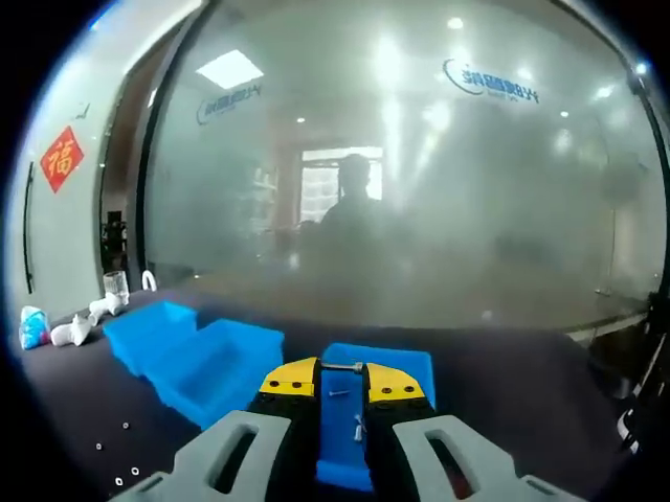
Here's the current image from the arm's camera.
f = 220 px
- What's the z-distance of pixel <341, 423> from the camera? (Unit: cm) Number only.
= 17.6
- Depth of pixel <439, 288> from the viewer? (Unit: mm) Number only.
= 383
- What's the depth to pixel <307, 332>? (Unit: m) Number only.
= 0.382
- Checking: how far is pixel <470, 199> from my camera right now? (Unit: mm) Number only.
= 341
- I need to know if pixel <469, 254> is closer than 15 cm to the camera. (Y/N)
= N.
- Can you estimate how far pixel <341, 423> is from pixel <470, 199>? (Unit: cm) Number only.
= 38.7
